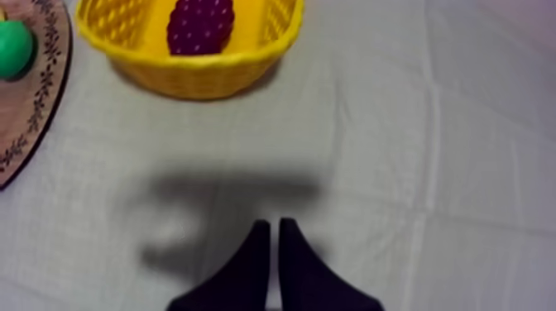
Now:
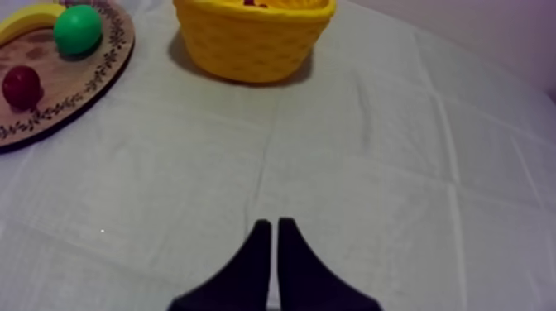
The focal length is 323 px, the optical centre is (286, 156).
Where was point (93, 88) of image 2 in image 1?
[36, 128]
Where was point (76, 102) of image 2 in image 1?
[22, 149]
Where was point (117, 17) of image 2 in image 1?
[51, 10]
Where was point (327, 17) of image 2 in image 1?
[282, 50]
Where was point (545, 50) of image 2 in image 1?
out of view
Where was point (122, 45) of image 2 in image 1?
[58, 59]
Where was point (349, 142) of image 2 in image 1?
[311, 173]
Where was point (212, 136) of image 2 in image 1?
[160, 179]
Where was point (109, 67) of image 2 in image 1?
[47, 95]
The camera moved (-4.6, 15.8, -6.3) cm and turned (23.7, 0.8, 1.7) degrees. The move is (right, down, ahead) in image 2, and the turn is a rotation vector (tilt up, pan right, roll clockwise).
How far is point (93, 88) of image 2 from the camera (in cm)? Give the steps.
Match in image 1: (36, 128)
Lens distortion: too large to triangulate
Estimated depth ≈ 30.3 cm
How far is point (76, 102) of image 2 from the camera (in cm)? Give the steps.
Match in image 1: (22, 149)
Lens distortion: too large to triangulate
Estimated depth ≈ 28.8 cm
